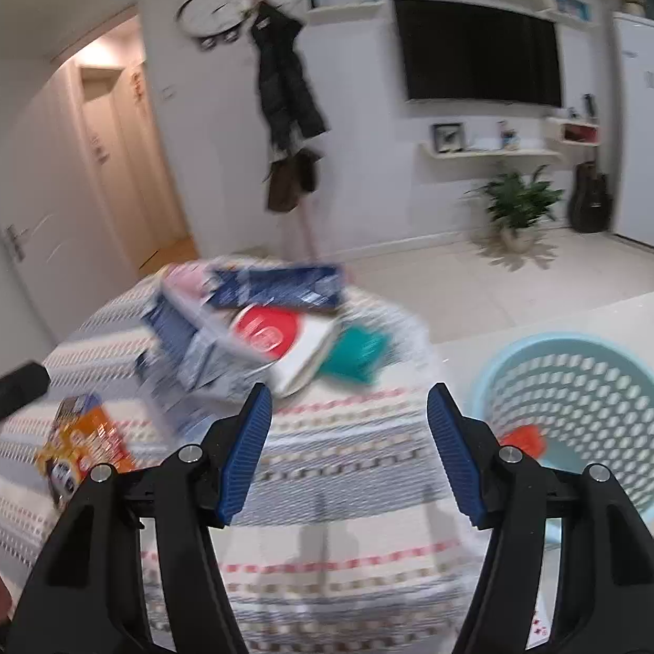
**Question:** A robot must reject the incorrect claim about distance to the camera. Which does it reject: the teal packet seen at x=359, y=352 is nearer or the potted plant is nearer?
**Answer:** the potted plant is nearer

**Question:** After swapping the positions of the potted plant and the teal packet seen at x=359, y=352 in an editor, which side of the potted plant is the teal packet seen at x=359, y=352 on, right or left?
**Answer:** right

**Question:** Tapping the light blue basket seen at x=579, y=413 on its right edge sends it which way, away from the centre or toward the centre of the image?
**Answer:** toward the centre

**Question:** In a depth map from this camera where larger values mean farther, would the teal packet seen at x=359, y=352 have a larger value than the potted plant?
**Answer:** no

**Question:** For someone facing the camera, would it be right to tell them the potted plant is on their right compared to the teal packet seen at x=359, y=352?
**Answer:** no

